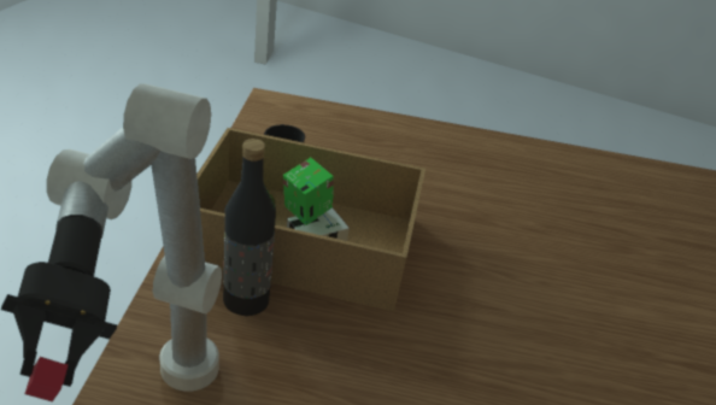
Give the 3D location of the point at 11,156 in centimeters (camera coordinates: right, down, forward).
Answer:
(-126.9, -17.2, 257.8)

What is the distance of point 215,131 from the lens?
2.882 metres

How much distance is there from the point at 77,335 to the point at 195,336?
0.322 meters

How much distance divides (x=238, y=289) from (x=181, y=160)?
0.395 m

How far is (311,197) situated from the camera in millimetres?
1227

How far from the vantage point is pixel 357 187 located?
1.384 metres

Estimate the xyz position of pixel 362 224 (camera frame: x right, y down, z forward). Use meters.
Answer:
(0.007, 0.042, 1.374)

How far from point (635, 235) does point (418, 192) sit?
48.2cm

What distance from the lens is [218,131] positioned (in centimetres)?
288.5

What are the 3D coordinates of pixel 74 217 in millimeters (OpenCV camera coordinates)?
(-293, 15, 729)

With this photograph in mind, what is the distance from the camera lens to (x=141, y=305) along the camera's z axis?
1135mm

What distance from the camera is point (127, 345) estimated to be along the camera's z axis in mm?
1066

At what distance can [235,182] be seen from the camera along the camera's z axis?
56.26 inches

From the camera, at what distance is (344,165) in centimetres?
136.2

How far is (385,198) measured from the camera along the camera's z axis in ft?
4.550

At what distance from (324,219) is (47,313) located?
0.678 m

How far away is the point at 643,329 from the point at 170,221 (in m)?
0.836
